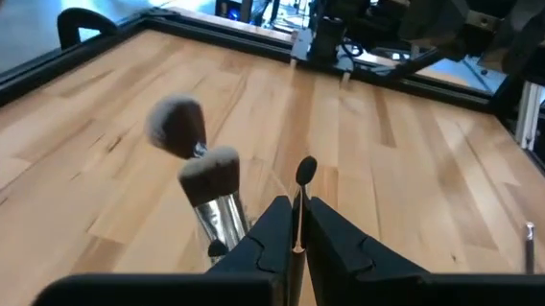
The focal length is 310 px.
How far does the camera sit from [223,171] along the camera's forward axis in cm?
18.8

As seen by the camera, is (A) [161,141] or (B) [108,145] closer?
(A) [161,141]

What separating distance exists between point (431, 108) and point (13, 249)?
0.630 metres

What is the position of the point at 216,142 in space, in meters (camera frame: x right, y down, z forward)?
(-0.070, -0.013, 0.386)

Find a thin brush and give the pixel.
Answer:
(298, 234)

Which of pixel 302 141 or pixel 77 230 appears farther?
pixel 302 141

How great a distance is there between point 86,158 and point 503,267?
1.463 feet

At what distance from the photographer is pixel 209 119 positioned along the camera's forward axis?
422 mm

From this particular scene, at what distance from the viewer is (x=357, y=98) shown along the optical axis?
56.0 centimetres

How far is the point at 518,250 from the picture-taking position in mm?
337

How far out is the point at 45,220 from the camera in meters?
0.260

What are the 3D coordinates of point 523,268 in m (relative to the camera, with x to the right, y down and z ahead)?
(0.260, 0.120, 0.318)

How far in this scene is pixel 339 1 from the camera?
0.289m

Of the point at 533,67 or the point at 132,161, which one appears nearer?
the point at 533,67

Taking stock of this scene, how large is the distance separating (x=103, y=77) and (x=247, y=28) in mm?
367

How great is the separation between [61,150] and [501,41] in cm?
41.4

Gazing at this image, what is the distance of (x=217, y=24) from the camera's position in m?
0.681

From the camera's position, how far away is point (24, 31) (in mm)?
2318
